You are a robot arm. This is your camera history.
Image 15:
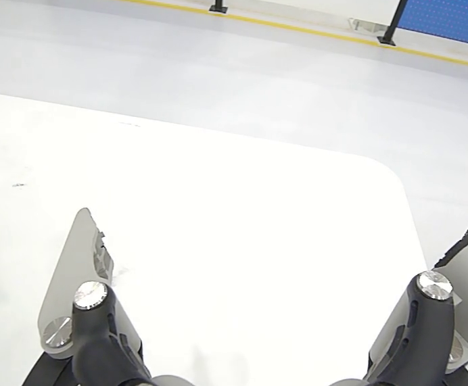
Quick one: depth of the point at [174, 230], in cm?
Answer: 33 centimetres
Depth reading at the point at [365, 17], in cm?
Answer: 228 centimetres
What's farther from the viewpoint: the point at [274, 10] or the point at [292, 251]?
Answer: The point at [274, 10]
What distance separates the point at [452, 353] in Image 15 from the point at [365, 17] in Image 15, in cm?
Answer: 274 centimetres
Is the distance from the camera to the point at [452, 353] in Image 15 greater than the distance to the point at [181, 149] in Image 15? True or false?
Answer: False
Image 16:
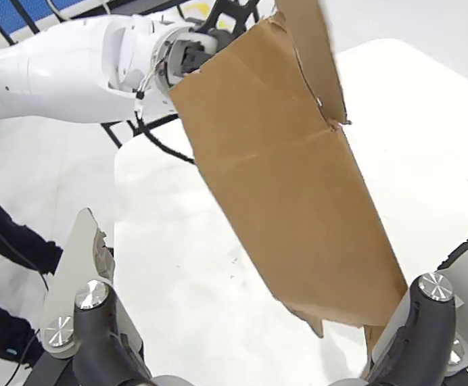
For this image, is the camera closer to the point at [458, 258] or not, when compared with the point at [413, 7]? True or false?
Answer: True
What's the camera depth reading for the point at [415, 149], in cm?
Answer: 41 centimetres
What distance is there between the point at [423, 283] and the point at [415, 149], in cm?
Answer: 39 centimetres
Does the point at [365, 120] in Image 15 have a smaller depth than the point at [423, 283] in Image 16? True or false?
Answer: False
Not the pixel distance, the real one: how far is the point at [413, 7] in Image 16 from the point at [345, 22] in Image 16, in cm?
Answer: 44 centimetres
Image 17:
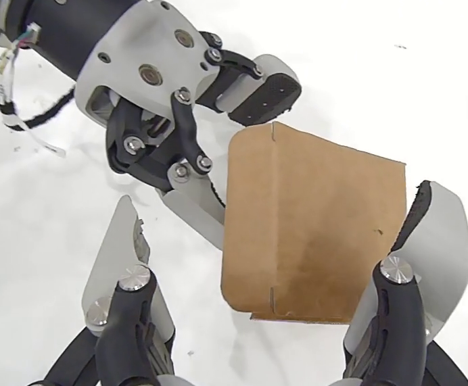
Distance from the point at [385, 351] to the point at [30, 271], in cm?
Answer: 28 centimetres
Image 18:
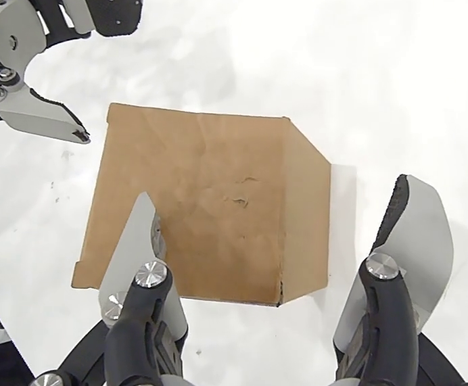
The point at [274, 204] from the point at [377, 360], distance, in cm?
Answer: 8 centimetres
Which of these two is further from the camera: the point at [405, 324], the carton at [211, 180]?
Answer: The carton at [211, 180]
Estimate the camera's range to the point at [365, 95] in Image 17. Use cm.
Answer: 27 centimetres
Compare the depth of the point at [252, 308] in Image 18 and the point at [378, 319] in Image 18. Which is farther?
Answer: The point at [252, 308] in Image 18
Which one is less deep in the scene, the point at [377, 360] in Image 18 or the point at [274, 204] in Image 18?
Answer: The point at [377, 360] in Image 18
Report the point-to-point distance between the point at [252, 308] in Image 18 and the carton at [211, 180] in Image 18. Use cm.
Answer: 12 centimetres
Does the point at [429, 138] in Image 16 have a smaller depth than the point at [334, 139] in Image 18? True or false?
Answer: False
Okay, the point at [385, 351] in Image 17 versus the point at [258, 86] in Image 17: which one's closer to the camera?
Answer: The point at [385, 351] in Image 17
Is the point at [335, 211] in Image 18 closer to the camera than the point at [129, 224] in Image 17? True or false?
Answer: False
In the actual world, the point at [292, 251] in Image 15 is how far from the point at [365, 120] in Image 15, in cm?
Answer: 153 centimetres
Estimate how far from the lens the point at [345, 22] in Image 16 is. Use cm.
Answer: 198 centimetres
